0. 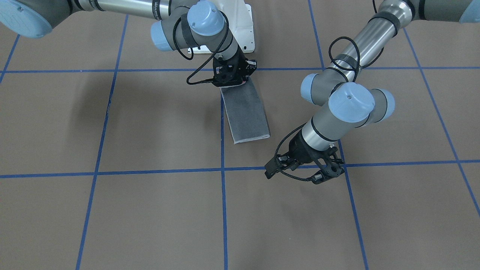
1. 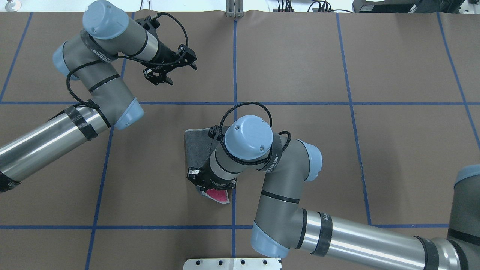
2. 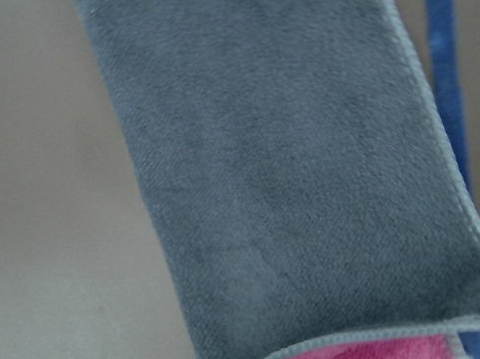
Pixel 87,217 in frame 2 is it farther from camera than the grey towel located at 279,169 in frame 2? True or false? true
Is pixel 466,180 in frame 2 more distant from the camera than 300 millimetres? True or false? false
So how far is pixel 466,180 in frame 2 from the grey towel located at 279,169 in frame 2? Around 75 millimetres.
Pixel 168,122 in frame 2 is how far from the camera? About 209 millimetres.
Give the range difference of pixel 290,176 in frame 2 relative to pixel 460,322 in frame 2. About 28 millimetres further away.
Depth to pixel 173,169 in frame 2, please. Maybe 211 millimetres.
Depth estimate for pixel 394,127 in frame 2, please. The camera is 185 millimetres from pixel 394,127 in frame 2.
